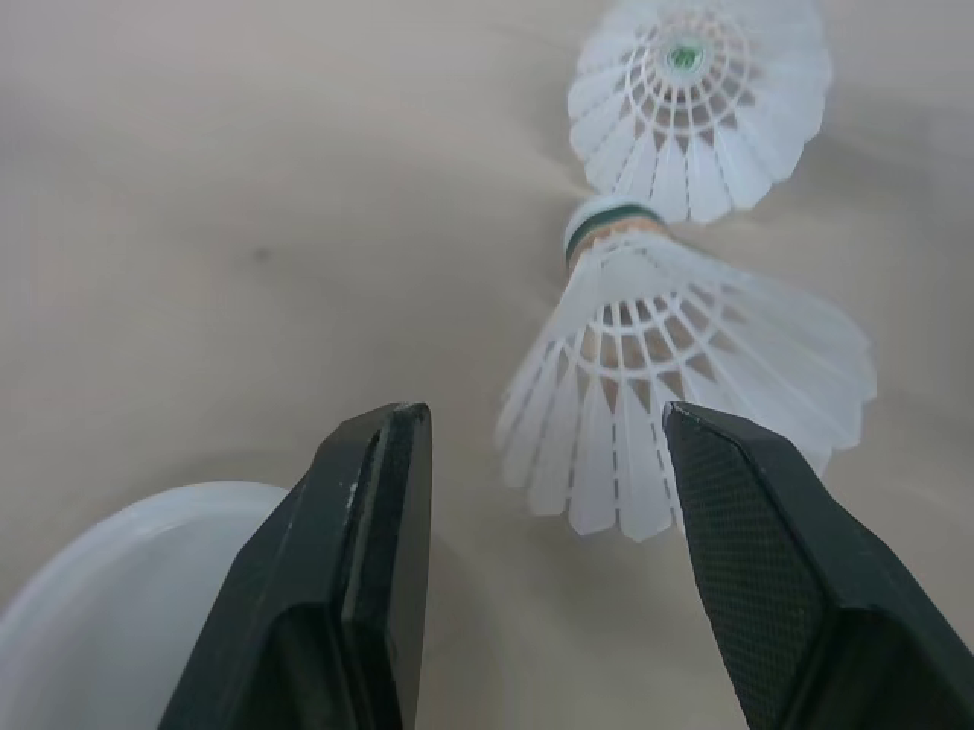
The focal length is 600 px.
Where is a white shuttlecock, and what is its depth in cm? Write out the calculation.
Location: (697, 95)
Opposite edges: (568, 111), (822, 111)
Apparent size = 822 - 568 = 254 px
Actual size ≈ 6.9 cm
Distance from the camera = focal length · actual size / apparent size = 600 · 6.9 / 254 = 16.3 cm
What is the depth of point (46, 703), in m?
0.090
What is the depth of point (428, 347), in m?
0.136
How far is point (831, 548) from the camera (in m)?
0.061
